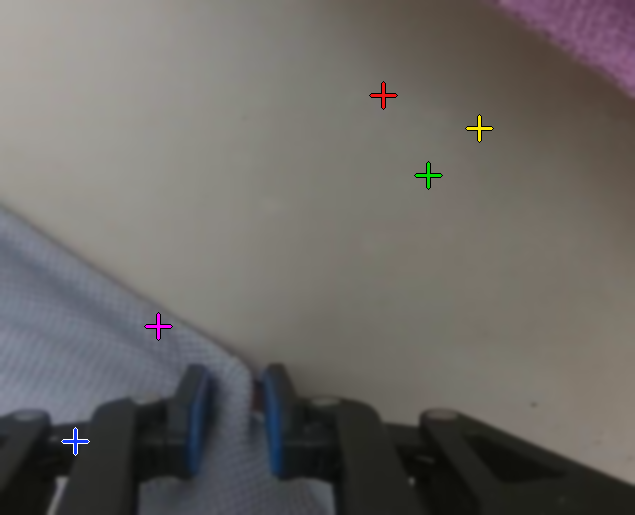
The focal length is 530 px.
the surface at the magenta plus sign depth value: 14.2 centimeters
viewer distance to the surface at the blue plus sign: 8.2 centimeters
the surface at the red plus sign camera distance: 12.4 centimeters
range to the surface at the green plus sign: 13.0 centimeters
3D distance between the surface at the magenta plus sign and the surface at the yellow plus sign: 10.0 centimeters
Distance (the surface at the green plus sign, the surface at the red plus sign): 2.3 centimeters
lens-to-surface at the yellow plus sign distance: 12.3 centimeters
